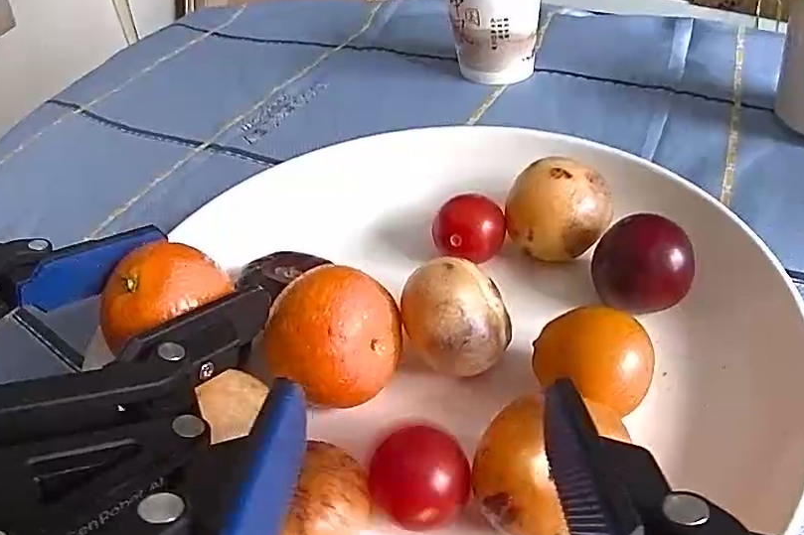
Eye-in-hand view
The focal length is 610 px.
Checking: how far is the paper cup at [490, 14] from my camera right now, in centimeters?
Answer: Roughly 37.4 centimeters
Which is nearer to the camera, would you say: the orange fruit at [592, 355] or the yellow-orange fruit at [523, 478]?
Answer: The yellow-orange fruit
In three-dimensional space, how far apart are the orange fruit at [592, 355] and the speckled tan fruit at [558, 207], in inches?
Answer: Roughly 3.1 inches
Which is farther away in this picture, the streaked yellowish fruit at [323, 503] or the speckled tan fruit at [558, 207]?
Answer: The speckled tan fruit
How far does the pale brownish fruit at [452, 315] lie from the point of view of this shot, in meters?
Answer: Roughly 0.191 meters
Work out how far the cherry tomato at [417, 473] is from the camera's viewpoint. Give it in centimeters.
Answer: Roughly 15.9 centimeters
